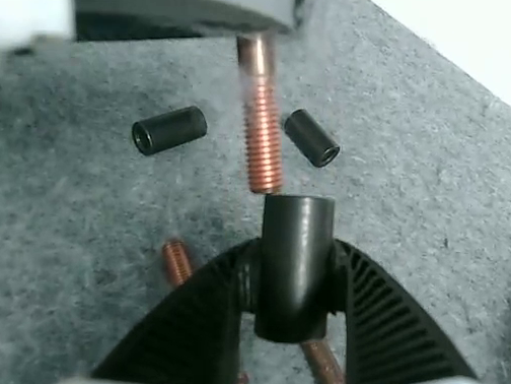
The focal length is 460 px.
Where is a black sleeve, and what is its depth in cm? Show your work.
Position in the image: (293, 261)
Endpoints: (287, 343), (302, 196)
Apparent size = sqrt((302 - 287)**2 + (343 - 196)**2) = 148 px
Actual size ~ 3.6 cm
Depth = focal length * actual size / apparent size = 460 * 3.6 / 148 = 11.2 cm
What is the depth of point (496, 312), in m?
0.252
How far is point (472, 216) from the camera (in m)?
0.300
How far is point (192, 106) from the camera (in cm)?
24.9
